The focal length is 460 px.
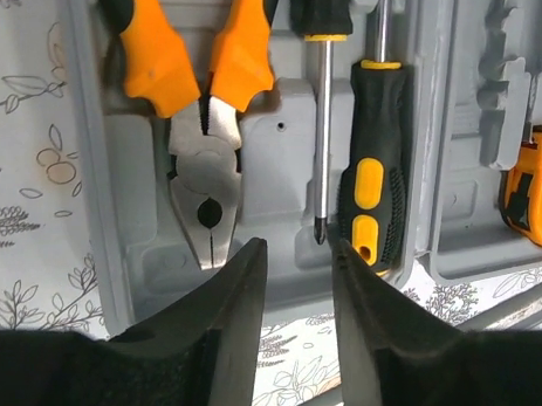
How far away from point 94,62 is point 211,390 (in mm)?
104

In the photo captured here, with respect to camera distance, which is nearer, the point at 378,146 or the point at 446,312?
the point at 378,146

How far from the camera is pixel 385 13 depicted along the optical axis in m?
0.153

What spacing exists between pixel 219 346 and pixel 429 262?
5.74 inches

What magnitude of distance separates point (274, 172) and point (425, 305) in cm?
12.3

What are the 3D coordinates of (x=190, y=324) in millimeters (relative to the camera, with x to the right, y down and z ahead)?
(-14, 21, 81)

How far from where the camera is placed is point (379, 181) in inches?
6.55

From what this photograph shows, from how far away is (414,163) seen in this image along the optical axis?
0.174 meters

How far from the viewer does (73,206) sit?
6.46 inches

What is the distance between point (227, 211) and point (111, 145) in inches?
1.66

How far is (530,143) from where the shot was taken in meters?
0.194

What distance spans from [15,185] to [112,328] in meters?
0.057

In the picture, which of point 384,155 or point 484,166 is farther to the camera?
point 484,166

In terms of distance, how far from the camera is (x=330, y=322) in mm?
216

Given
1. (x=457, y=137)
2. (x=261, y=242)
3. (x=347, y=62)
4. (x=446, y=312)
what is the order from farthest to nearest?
(x=446, y=312)
(x=457, y=137)
(x=347, y=62)
(x=261, y=242)

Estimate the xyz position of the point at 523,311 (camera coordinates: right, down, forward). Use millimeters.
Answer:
(148, 64, 256)

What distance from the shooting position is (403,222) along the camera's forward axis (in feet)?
0.586

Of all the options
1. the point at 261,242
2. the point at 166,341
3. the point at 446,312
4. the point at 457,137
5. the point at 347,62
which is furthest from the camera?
the point at 446,312

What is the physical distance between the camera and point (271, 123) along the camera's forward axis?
0.154 metres

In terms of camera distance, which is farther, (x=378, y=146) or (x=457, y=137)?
(x=457, y=137)

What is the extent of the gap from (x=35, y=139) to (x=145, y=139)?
0.125 ft

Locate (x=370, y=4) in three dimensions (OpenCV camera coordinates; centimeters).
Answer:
(3.4, -6.8, 15.0)

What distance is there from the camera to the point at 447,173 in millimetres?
195
